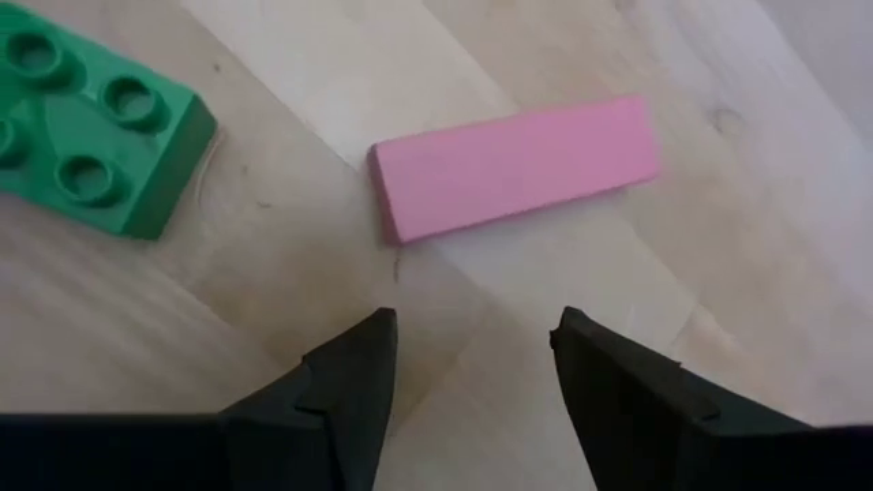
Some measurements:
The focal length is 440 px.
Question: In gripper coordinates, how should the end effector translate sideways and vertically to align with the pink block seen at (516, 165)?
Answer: Move the gripper 0.3 inches to the right and 1.4 inches up.

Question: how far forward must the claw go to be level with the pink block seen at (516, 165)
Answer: 0.5 inches along the approach axis.

